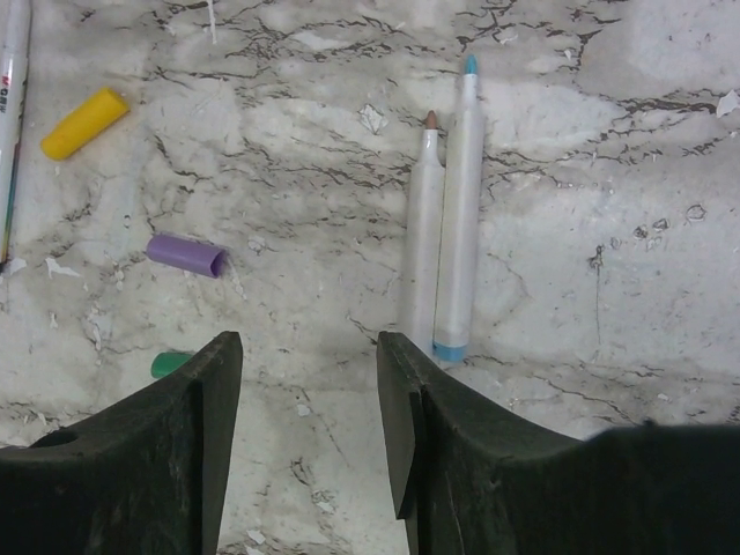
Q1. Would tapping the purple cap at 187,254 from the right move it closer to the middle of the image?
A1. No.

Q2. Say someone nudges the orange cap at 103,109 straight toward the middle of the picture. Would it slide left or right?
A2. Right.

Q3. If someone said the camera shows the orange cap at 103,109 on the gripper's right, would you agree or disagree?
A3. Disagree.

